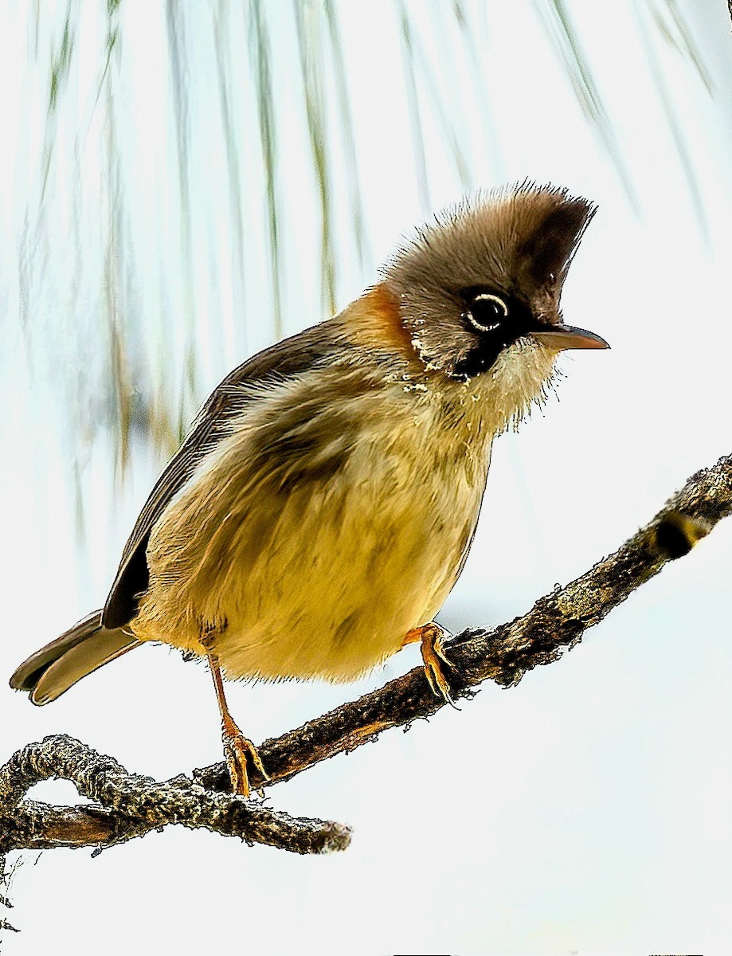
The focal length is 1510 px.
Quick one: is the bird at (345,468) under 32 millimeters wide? no
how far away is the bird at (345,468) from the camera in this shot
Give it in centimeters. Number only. 22.9
